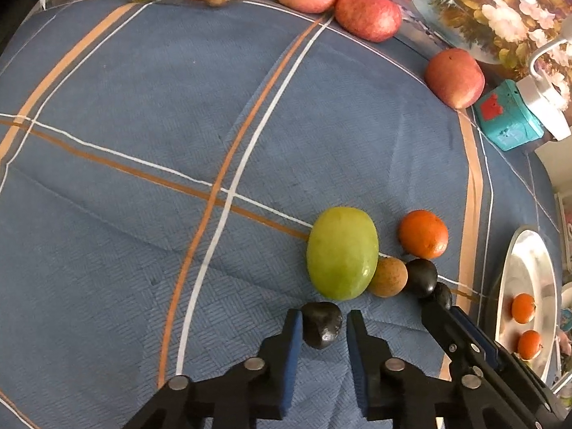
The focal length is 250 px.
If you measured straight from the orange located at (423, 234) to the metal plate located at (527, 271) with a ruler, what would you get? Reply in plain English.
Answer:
Going straight from the orange located at (423, 234) to the metal plate located at (527, 271) covers 24.9 centimetres.
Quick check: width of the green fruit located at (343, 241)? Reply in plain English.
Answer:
The green fruit located at (343, 241) measures 3.7 centimetres across.
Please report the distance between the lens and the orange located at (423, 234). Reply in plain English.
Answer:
The distance from the camera to the orange located at (423, 234) is 15.6 centimetres.
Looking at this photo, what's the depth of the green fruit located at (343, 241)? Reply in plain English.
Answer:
The camera is separated from the green fruit located at (343, 241) by 12.3 centimetres.
